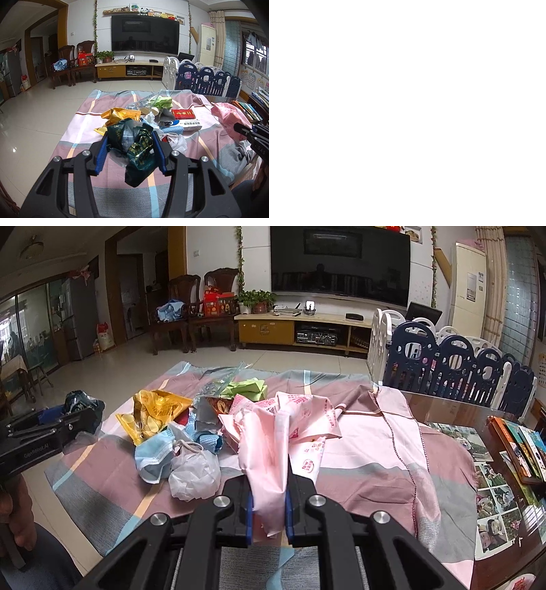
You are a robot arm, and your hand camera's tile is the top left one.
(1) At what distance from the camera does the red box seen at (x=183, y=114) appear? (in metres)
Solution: 0.354
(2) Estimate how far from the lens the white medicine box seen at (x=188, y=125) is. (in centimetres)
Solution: 29.7
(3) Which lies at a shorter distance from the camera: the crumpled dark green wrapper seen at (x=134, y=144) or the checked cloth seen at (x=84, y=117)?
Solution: crumpled dark green wrapper
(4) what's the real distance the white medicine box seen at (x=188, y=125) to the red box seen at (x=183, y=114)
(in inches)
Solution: 2.6
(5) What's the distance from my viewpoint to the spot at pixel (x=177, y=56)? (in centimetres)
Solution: 228.0
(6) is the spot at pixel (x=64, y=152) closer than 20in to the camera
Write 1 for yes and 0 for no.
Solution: 1
